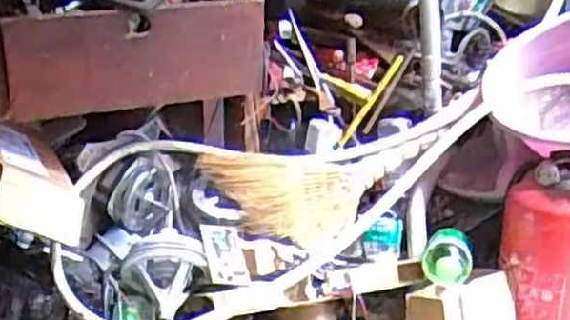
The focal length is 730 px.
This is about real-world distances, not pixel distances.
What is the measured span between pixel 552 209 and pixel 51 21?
30.85 inches

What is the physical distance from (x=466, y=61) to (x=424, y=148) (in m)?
0.25

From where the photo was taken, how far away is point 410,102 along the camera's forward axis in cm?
147.1

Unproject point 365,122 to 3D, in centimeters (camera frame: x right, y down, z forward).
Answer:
(13.8, -6.7, 135.6)

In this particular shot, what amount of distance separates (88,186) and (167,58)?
26.9 cm

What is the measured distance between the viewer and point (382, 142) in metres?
1.30

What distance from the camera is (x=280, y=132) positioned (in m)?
1.32

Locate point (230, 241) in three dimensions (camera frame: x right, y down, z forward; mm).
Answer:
(-90, 130, 1165)

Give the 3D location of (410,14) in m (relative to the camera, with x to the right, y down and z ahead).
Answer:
(0.235, -0.282, 1.485)

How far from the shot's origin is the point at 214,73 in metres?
1.09

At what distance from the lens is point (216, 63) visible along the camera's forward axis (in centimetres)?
109.0

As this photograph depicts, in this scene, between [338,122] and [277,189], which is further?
[338,122]

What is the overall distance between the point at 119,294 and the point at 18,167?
0.828 ft

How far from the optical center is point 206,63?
1.06 meters

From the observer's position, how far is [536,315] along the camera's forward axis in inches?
47.15

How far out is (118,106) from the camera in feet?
3.43

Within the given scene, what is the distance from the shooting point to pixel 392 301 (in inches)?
49.25

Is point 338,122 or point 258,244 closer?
point 258,244

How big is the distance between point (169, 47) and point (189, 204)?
325 millimetres

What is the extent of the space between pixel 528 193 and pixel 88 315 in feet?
2.23
